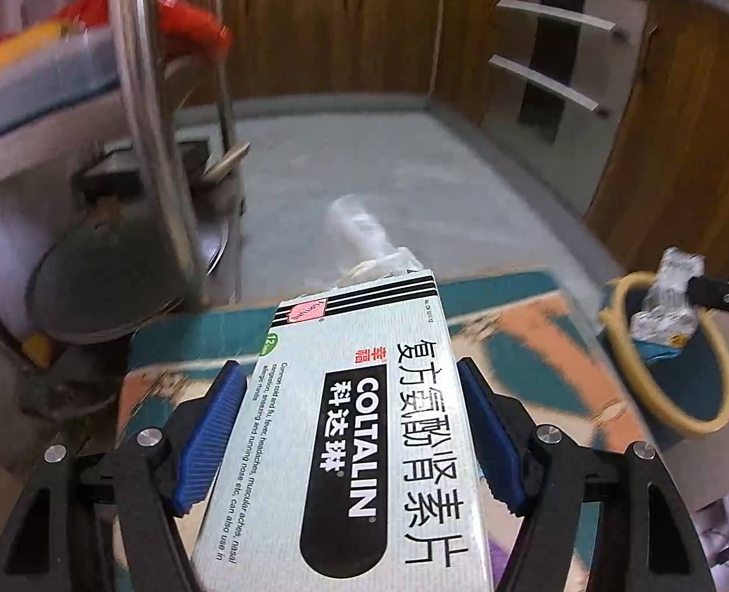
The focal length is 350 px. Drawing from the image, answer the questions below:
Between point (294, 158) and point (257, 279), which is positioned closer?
point (257, 279)

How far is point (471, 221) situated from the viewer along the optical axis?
3.022 ft

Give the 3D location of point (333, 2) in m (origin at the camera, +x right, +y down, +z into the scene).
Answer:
(-0.109, -1.201, 1.071)

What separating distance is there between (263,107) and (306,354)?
1.57 metres

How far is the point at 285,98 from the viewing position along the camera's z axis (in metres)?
1.36

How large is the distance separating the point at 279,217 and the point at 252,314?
57.8 centimetres

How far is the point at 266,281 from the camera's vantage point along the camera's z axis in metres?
0.71

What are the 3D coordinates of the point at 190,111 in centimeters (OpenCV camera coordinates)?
(-77.3, -81.9, 128.1)

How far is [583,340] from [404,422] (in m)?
0.36

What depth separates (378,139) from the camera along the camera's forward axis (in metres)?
1.26

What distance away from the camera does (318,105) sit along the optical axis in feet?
4.65

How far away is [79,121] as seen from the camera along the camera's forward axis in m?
0.17

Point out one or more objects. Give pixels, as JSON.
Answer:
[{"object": "black label band", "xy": [351, 453]}]

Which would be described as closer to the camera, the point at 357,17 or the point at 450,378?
the point at 450,378

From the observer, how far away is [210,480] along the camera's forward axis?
7.7 centimetres

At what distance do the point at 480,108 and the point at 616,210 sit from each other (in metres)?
0.71

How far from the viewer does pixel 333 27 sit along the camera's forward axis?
3.805 feet

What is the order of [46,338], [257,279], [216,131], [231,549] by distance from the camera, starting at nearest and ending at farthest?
1. [231,549]
2. [46,338]
3. [257,279]
4. [216,131]
